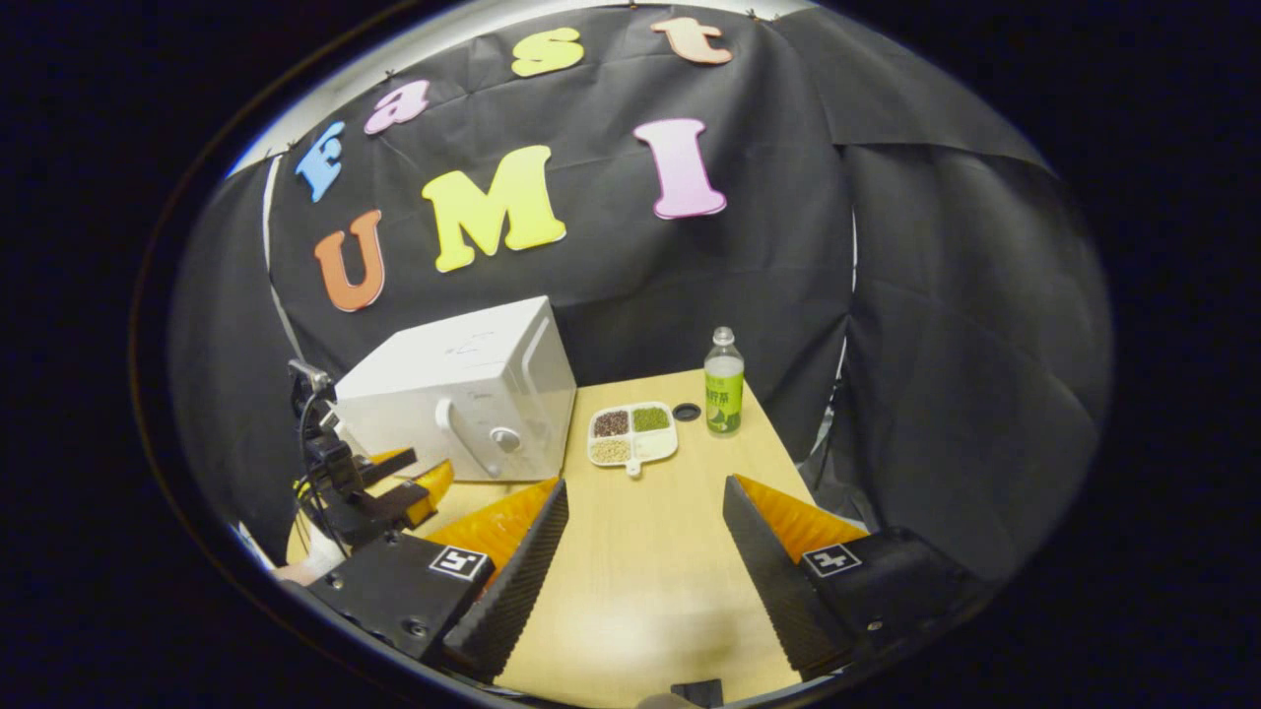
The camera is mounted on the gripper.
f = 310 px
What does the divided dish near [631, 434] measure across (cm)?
about 16.5 centimeters
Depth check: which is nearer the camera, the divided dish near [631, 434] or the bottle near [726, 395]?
the bottle
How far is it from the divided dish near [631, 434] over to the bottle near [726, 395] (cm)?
about 19.5 centimeters
